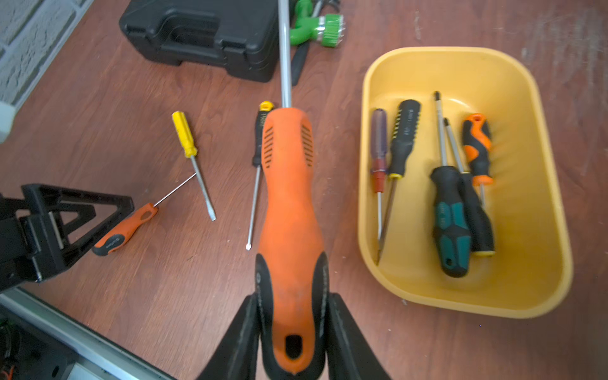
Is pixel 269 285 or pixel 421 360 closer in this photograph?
pixel 269 285

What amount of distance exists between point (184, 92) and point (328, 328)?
375 millimetres

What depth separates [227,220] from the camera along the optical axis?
27.9cm

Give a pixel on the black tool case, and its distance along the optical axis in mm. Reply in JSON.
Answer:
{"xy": [204, 33], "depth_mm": 320}

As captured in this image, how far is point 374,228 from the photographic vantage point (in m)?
0.25

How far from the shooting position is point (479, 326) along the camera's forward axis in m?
0.22

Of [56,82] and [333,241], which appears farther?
[56,82]

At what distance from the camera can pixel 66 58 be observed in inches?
15.67

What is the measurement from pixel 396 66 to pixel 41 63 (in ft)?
2.33

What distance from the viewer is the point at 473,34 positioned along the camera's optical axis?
321mm

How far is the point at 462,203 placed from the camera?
0.736 feet

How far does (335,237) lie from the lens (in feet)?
0.84

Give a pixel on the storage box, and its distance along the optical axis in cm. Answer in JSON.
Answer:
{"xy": [533, 231], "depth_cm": 19.5}

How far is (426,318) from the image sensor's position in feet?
0.74

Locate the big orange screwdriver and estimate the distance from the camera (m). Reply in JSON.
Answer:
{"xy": [289, 184], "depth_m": 0.086}

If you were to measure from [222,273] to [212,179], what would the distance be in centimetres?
11.7

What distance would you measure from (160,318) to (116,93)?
341 millimetres

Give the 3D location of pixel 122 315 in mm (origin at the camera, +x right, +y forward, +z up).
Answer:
(-210, 260, -147)

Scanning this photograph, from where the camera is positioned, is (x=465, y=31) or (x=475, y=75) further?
(x=465, y=31)

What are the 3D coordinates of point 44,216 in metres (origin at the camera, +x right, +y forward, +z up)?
(-0.185, 0.158, -0.021)
